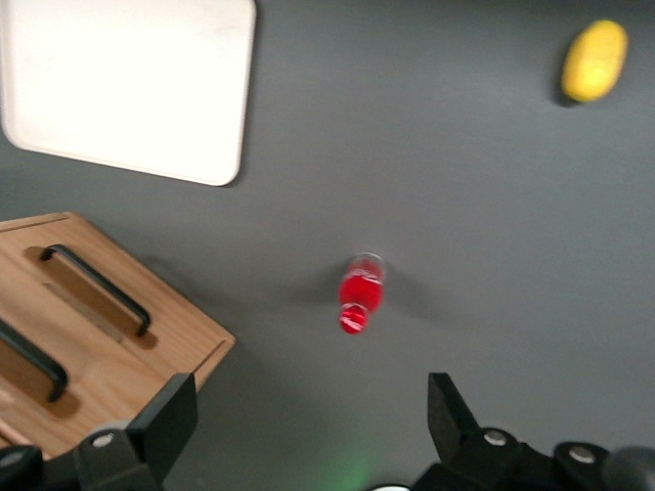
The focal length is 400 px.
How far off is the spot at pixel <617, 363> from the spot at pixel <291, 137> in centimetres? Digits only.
57.9
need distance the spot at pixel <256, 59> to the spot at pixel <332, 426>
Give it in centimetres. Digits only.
58.4
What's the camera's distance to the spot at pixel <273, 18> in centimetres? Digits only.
52.6
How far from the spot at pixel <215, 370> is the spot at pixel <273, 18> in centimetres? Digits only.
55.0
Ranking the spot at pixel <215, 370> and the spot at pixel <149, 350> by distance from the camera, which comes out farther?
spot at pixel <215, 370>
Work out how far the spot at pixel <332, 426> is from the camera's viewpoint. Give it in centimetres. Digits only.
66.3
